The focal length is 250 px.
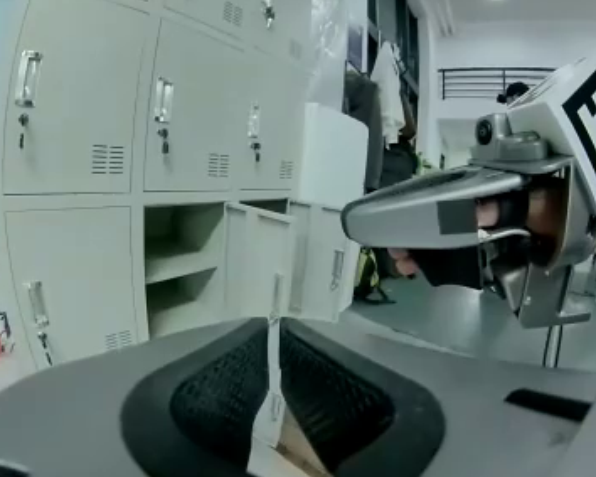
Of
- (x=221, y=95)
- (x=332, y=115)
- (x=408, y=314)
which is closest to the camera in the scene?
(x=221, y=95)

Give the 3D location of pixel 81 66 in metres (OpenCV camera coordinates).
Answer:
(-0.432, -0.329, 0.332)

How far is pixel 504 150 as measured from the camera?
0.464 feet

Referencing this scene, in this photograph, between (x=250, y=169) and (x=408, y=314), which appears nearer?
(x=250, y=169)

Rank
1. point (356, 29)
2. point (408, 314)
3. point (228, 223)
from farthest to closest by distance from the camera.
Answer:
point (356, 29), point (408, 314), point (228, 223)

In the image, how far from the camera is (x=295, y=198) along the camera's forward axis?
3.237ft

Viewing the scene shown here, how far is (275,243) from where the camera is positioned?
64.7cm

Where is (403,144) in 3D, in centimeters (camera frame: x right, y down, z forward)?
(76.5, -65.4, 168.5)

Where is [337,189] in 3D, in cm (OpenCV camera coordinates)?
(18.4, -22.2, 115.6)

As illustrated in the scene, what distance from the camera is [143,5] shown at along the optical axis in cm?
37.1

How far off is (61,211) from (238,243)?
459 mm

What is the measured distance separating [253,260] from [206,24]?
2.182 ft

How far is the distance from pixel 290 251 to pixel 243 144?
36.3cm

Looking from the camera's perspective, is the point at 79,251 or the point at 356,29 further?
the point at 356,29

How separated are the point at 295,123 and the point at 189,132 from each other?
1.449 ft

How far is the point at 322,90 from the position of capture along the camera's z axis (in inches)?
42.46

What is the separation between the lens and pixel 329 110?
95.4 cm

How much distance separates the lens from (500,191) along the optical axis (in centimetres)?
12.0

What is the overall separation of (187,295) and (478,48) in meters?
8.128

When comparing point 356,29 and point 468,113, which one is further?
point 468,113

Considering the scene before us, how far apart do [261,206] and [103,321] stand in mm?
626

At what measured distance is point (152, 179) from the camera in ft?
1.757

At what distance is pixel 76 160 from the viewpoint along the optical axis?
0.391 metres
